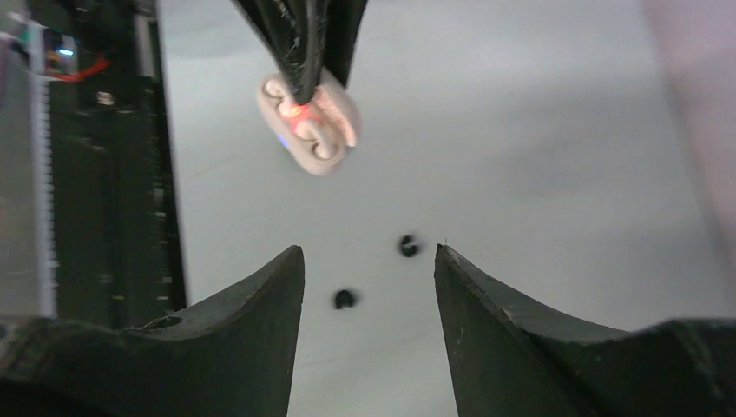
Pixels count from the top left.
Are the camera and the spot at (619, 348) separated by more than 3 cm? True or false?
True

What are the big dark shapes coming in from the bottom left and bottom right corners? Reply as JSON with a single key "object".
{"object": "gripper fingers"}

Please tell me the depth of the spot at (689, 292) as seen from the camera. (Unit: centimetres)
Approximately 50.5 cm

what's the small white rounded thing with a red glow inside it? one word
Case

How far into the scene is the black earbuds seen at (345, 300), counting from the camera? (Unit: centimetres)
Approximately 44.0 cm

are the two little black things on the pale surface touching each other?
No, there's a gap between them.

